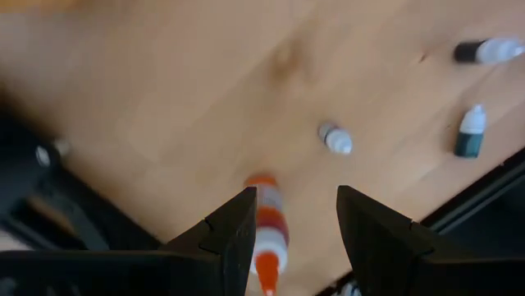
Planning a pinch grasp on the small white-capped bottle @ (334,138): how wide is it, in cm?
2.2 cm

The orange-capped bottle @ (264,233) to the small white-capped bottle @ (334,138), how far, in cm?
9.6 cm

